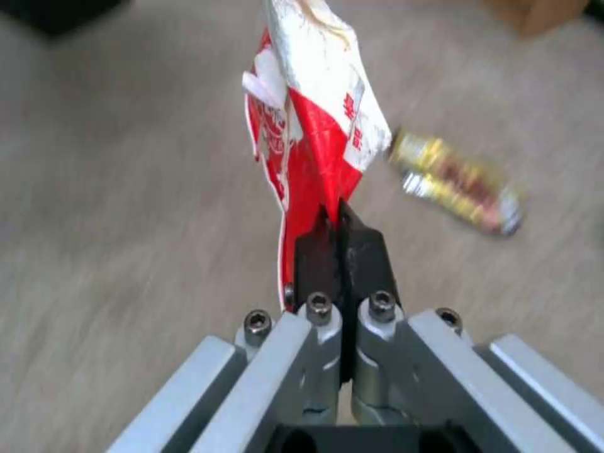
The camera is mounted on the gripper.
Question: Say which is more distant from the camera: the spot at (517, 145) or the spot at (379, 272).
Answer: That's the spot at (517, 145).

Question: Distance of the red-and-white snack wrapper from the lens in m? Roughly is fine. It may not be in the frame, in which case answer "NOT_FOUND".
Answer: Roughly 0.13 metres.

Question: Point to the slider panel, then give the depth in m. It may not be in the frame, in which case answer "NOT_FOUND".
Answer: NOT_FOUND

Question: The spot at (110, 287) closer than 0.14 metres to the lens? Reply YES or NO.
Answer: NO

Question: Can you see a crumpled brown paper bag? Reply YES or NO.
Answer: NO

